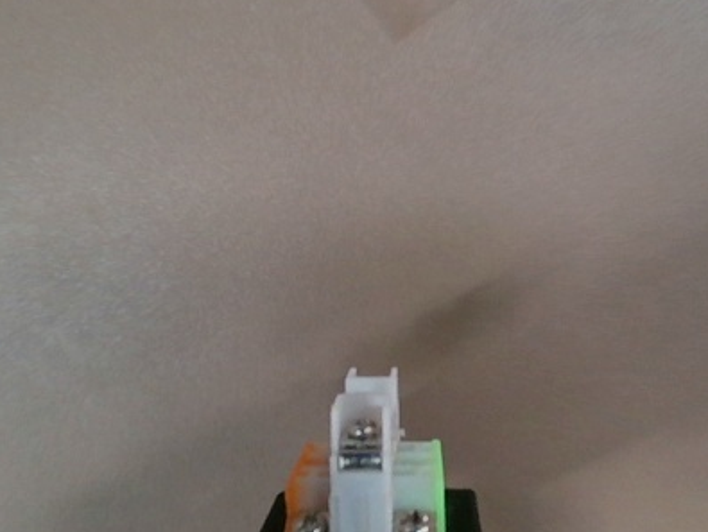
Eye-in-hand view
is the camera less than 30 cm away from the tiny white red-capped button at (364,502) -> yes
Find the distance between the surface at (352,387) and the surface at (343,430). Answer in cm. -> 1.1 cm
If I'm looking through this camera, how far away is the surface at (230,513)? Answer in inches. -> 7.4 in
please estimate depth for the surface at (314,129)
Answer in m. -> 0.165 m
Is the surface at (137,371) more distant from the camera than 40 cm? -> no
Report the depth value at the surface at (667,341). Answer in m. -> 0.166 m
